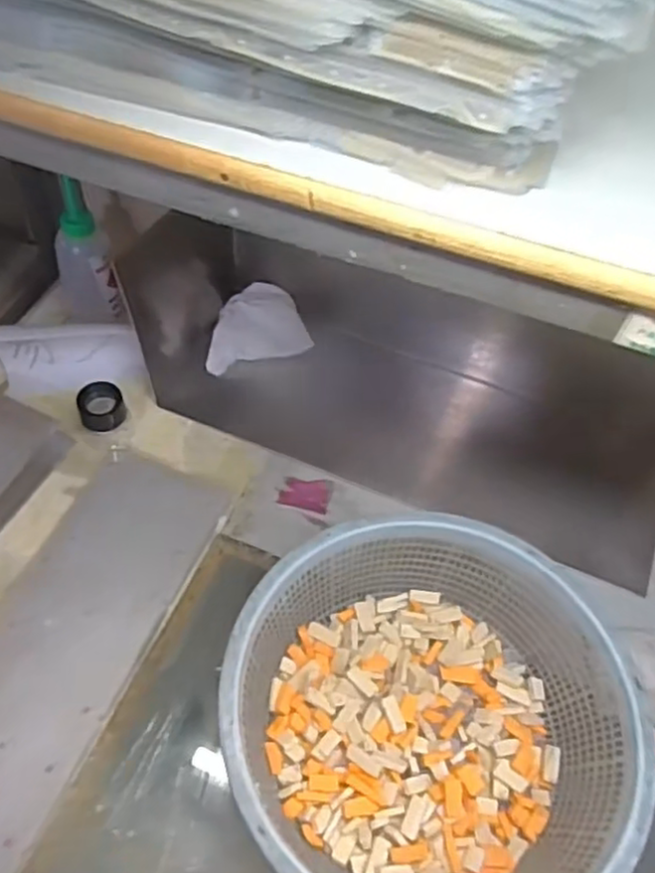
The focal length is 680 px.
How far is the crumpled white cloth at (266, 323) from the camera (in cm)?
67.8
